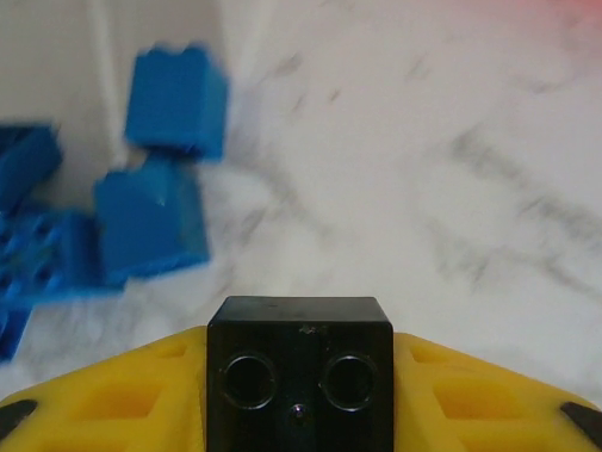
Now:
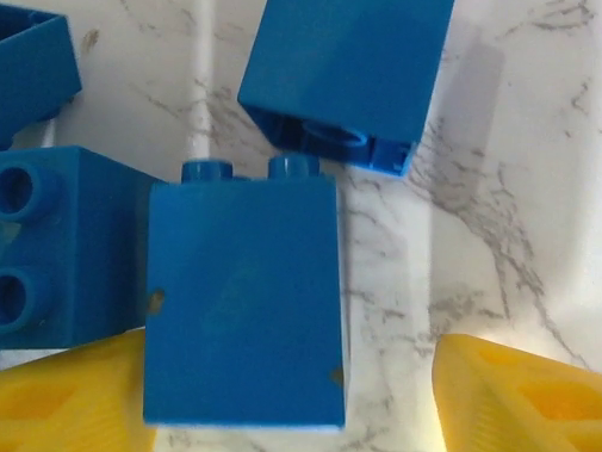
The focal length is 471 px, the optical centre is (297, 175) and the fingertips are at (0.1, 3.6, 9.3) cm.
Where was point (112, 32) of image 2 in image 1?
[67, 123]
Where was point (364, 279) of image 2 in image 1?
[212, 214]
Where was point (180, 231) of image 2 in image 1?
[109, 198]
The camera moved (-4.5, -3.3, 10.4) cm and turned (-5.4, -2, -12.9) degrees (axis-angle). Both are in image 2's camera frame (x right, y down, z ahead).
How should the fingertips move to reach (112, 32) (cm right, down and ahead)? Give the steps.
In image 1: (67, 123)
Lens distortion: small
Without the rotation = (67, 123) rotated by (5.4, 2, 12.9) degrees = (105, 30)
Shift in x = 105 - 112 = -7 px, too small to triangulate
Depth ~ 12.2 cm
Right of the camera = (x - centre x) * depth / focal length = (112 - 297) * 12.2 / 471 = -4.8 cm
Down from the camera = (y - centre y) * depth / focal length = (32 - 175) * 12.2 / 471 = -3.7 cm
From the fingertips = (right, down, depth) - fingertips = (-4.8, -3.7, 12.2) - (0.1, 3.6, 9.3) = (-4.9, -7.3, 2.9) cm
Between the fingers? no
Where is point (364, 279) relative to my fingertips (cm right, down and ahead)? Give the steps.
In image 1: (212, 214)
Lens distortion: small
Without the rotation = (212, 214) rotated by (5.4, 2, 12.9) degrees = (227, 152)
Shift in x = 227 - 364 = -137 px
Pixels from centre = 227 - 297 = -70 px
Depth = (focal length * move right - pixels from centre * move ahead) / shift = (471 * (-4.5) - (-70) * 10.4) / (-137) = (-2119.5 - (-728)) / (-137) = -1391.5 / (-137) = 10.2 cm
Right of the camera = (x - centre x) * depth / focal length = (364 - 297) * 10.2 / 471 = 1.5 cm
Down from the camera = (y - centre y) * depth / focal length = (279 - 175) * 10.2 / 471 = 2.3 cm
From the fingertips = (right, down, depth) - fingertips = (1.5, 2.3, 10.2) - (0.1, 3.6, 9.3) = (1.4, -1.3, 0.9) cm
Between the fingers? maybe
